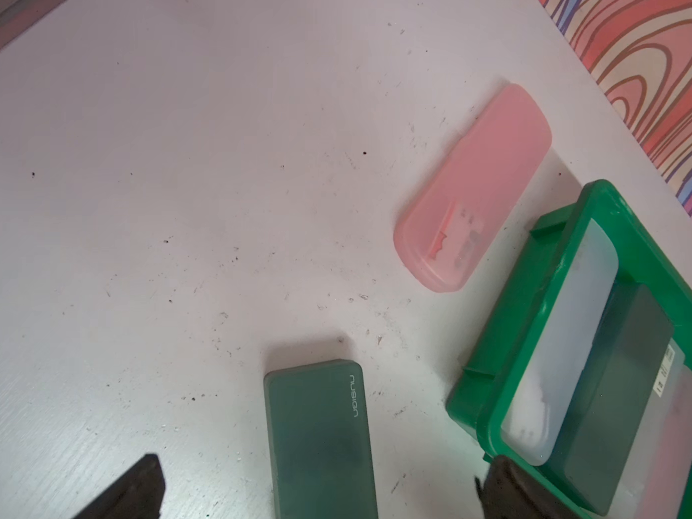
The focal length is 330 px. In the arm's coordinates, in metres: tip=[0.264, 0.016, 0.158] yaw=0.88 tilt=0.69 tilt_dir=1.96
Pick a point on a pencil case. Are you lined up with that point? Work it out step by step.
Pencil case: pixel (321, 458)
Going straight down, the gripper lands at: (244, 389)
Offset right in the image ~ 0.049 m
Offset up in the image ~ -0.042 m
Image right, in the arm's axes = (cos(yaw), sin(yaw)) = (cos(0.88), sin(0.88)) = (0.637, 0.771)
Image up, in the arm's axes = (-sin(yaw), cos(yaw)) = (-0.771, 0.637)
Move = offset right * image right + offset up * image up = 0.049 * (0.637, 0.771) + (-0.042) * (-0.771, 0.637) = (0.064, 0.011) m
New position = tip + move = (0.264, 0.016) + (0.064, 0.011) = (0.328, 0.027) m
Length of the move = sqrt(0.064**2 + 0.011**2) = 0.065 m
Lined up (within 0.02 m)? 0.065 >= 0.02, so no
